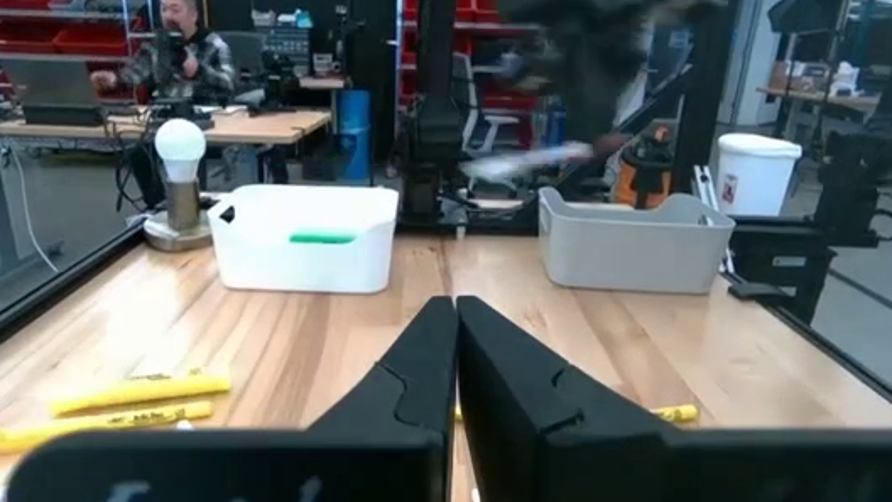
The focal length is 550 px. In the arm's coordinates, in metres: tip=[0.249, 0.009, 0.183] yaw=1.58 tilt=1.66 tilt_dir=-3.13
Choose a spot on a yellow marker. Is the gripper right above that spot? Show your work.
Yellow marker: at (7, 441)
Going straight down, the gripper lands: below the picture
Gap right in the picture ≈ -0.261 m
Gap up in the picture ≈ 0.200 m
Picture right, in the arm's axes = (cos(yaw), sin(yaw)) = (cos(1.58), sin(1.58)) = (-0.009, 1.000)
Picture up, in the arm's axes = (-sin(yaw), cos(yaw)) = (-1.000, -0.009)
Move = gap right × picture right + gap up × picture up = -0.261 × (-0.009, 1.000) + 0.200 × (-1.000, -0.009) = (-0.198, -0.263) m
New position = tip + move = (0.249, 0.009) + (-0.198, -0.263) = (0.051, -0.254) m
Distance to move = √((-0.198)² + (-0.263)²) = 0.329 m
Lined up (within 0.02 m)? 0.329 ≥ 0.02, so no
